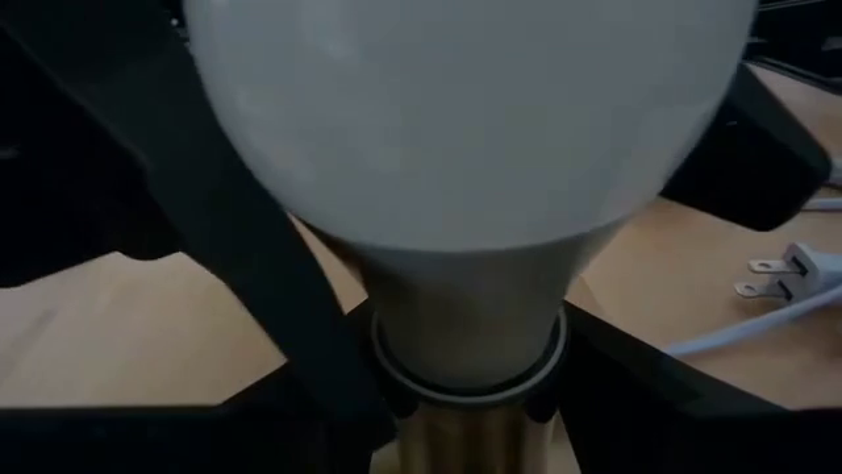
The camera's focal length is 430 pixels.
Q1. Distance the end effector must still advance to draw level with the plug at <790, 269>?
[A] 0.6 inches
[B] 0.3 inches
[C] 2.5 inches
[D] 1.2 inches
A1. [C]

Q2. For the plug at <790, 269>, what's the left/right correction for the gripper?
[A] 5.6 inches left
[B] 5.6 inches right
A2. [B]

